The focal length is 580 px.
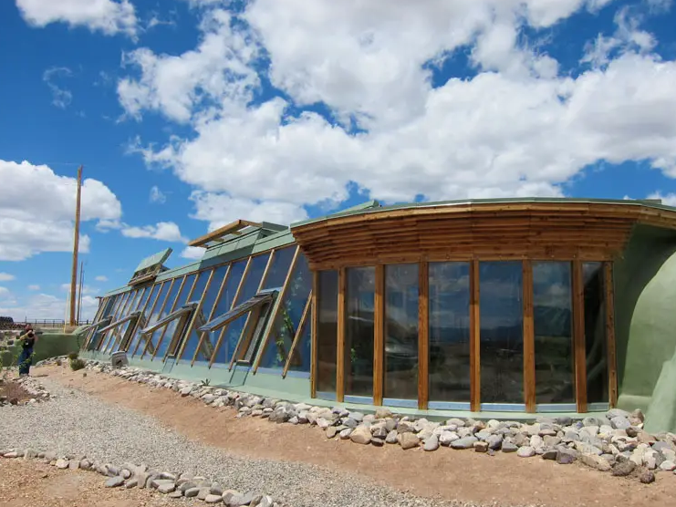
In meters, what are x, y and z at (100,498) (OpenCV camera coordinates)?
(-3.05, 3.16, 7.58)

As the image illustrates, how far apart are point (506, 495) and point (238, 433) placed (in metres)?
5.67

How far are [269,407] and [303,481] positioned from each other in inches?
160

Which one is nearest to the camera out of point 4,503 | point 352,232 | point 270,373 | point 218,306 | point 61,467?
point 4,503

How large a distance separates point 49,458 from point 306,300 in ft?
20.1

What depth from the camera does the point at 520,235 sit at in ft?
33.2

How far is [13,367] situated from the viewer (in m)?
29.5

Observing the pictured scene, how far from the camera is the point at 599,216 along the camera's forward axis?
392 inches

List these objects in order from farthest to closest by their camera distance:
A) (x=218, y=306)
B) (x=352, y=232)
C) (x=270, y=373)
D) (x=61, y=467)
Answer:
(x=218, y=306) → (x=270, y=373) → (x=352, y=232) → (x=61, y=467)

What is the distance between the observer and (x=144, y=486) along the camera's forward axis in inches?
318

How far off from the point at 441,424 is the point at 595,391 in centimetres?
286

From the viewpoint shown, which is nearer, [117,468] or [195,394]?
[117,468]

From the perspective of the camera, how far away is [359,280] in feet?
38.2

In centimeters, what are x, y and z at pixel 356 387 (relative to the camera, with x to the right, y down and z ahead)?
(36, 263, 1145)

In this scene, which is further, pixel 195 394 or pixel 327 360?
pixel 195 394

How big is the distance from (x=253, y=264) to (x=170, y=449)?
752cm

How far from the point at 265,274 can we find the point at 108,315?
68.0 ft

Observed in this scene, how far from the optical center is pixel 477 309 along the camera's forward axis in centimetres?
1024

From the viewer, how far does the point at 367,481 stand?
8098 mm

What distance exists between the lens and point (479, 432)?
9.21m

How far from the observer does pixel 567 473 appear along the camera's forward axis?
7.74 m

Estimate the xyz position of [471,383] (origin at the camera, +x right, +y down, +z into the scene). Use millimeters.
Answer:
(2327, 2270, 10109)

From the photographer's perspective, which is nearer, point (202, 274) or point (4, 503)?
point (4, 503)
